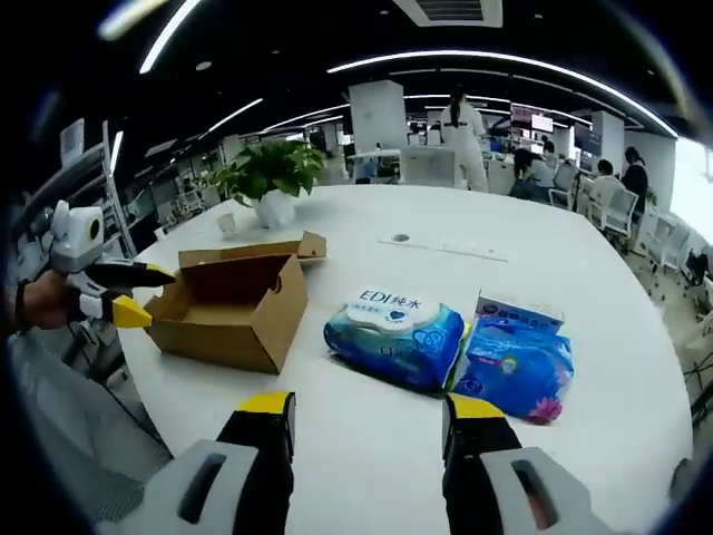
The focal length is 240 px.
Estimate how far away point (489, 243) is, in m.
0.494
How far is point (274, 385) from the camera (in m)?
0.256
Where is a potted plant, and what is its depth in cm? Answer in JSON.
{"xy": [269, 173], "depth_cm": 60.0}
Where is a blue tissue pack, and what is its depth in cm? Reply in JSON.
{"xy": [399, 339], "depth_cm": 22.6}
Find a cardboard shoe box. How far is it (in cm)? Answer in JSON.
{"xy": [231, 311], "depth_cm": 38.0}
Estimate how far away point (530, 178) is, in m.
2.097
